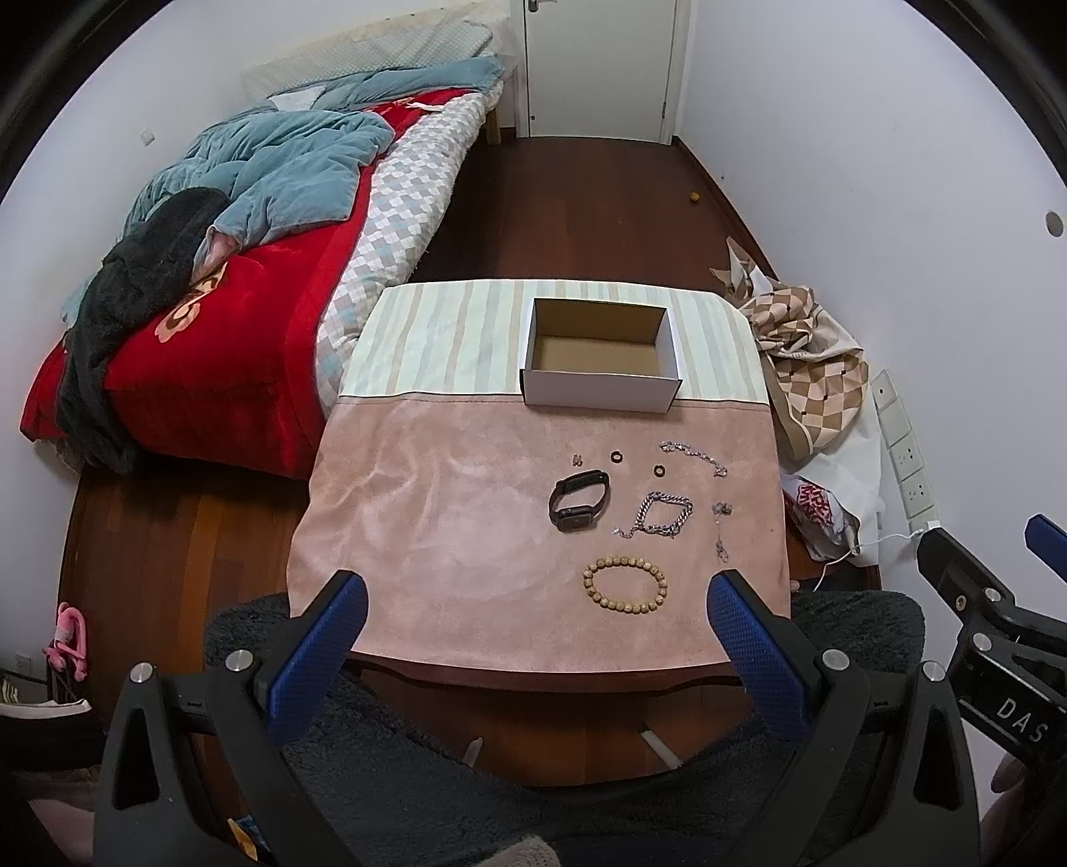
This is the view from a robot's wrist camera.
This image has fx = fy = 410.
Would the claim that the pink suede-like cloth seen at (431, 492) is smaller than the black smartwatch be incorrect for the real objects? Answer: yes
When resizing the outline of the black smartwatch to match the pink suede-like cloth seen at (431, 492), would a scale factor below 1 be an error? Answer: yes
